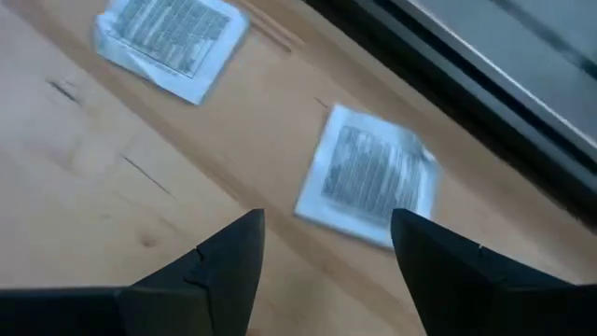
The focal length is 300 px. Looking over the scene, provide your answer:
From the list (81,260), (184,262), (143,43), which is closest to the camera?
(184,262)

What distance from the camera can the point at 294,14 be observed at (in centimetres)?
15.0

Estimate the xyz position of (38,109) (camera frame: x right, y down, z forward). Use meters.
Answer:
(-0.110, -0.024, 0.123)

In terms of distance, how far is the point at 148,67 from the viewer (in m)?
0.132

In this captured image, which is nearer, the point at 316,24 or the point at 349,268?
the point at 349,268

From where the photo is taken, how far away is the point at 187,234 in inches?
4.74

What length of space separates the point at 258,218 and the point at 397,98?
3.68 inches

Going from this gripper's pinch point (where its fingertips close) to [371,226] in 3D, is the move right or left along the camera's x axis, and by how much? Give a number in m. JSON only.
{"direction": "right", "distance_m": 0.018}

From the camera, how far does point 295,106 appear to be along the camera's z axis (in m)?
0.139

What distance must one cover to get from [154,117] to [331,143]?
0.078 metres

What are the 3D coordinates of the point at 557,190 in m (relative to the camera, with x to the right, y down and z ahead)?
(0.124, 0.011, 0.147)

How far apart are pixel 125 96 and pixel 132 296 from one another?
118 mm

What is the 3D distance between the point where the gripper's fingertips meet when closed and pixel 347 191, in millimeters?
26

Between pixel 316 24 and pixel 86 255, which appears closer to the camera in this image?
pixel 86 255

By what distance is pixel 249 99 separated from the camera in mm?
137

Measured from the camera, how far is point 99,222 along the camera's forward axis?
0.117m

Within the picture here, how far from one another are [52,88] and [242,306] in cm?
12.4

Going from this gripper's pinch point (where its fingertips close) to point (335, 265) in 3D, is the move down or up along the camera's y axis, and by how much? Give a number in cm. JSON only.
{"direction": "down", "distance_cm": 2.2}

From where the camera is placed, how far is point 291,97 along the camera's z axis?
0.140 meters

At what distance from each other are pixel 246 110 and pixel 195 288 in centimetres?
9.4

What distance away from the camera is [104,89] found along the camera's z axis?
129 mm

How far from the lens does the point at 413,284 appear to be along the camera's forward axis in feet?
0.293

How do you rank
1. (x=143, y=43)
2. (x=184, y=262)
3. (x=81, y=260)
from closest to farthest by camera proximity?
(x=184, y=262) → (x=81, y=260) → (x=143, y=43)

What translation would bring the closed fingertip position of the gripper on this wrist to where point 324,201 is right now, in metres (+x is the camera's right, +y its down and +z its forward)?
(-0.002, -0.004, 0.021)

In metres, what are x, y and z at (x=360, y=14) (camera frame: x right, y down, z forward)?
(0.026, -0.073, 0.144)

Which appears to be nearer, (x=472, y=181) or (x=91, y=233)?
(x=91, y=233)

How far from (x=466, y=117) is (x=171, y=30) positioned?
14.6 centimetres
